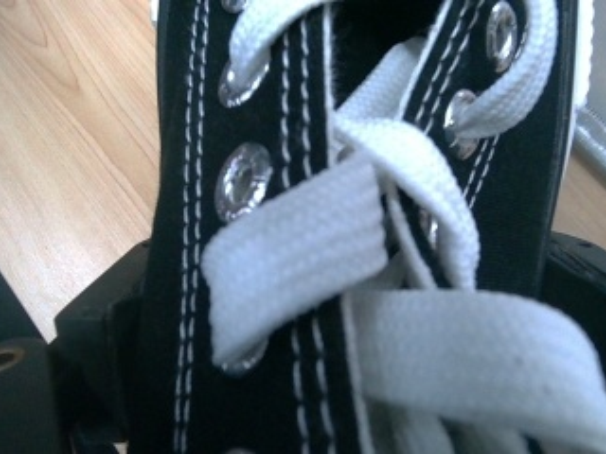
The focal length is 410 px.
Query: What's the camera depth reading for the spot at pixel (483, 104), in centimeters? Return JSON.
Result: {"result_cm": 6.2}
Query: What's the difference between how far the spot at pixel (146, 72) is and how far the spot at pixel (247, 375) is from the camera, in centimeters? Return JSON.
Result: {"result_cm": 21.1}
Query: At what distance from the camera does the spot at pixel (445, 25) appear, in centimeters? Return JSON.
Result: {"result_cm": 5.9}
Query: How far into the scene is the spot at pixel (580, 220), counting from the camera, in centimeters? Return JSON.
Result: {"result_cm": 22.1}
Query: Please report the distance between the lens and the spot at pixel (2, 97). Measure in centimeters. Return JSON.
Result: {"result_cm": 26.8}
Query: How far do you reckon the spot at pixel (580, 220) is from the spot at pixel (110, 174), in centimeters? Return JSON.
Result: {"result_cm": 27.3}
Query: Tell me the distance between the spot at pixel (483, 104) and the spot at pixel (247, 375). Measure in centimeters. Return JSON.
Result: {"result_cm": 5.2}
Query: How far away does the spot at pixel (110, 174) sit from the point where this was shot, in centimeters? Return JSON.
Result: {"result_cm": 25.2}
